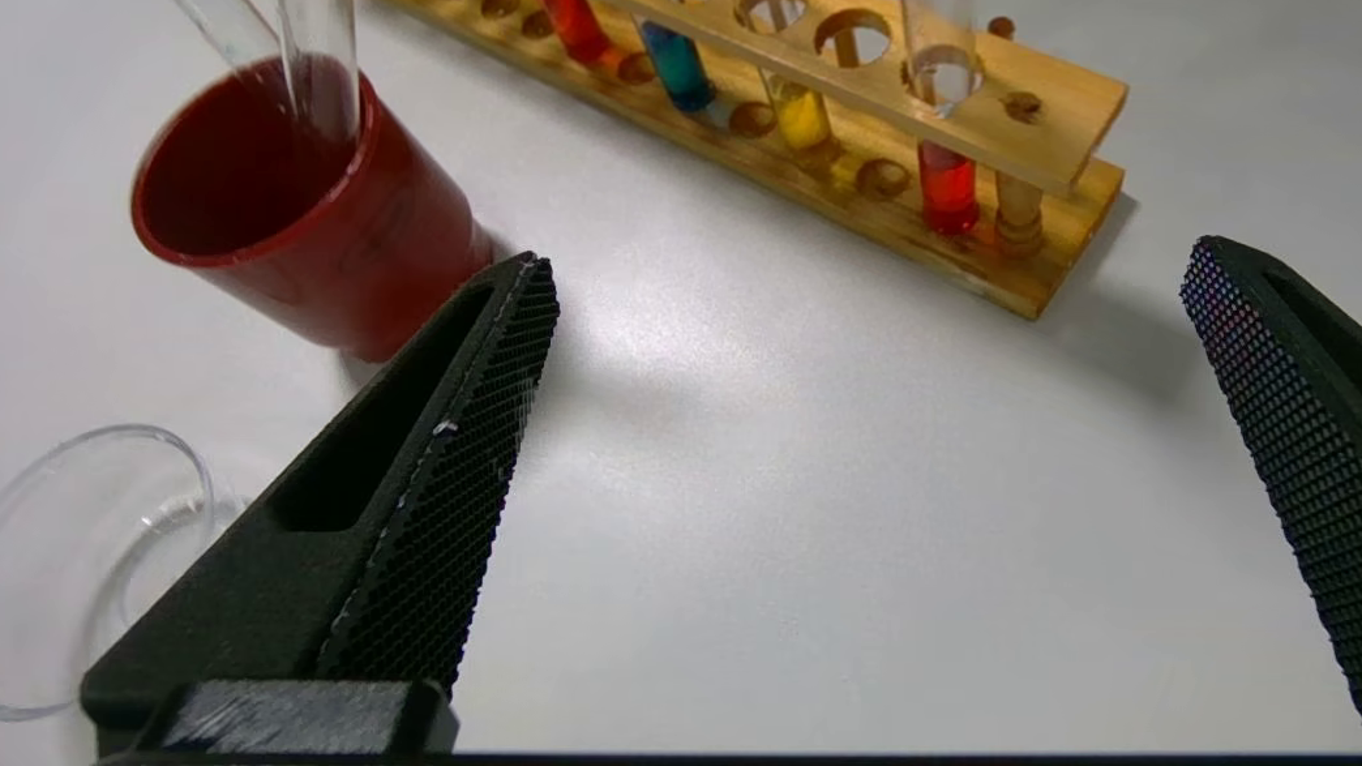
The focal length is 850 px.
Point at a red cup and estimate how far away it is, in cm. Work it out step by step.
Location: (337, 239)
Edges: (225, 289), (402, 125)
Apparent size = sqrt((402 - 225)**2 + (289 - 125)**2) = 241 px
Physical size ~ 7.1 cm
Distance = focal length * physical size / apparent size = 850 * 7.1 / 241 = 25.0 cm
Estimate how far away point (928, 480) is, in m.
0.27
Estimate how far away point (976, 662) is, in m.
0.24
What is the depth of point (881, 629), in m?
0.25
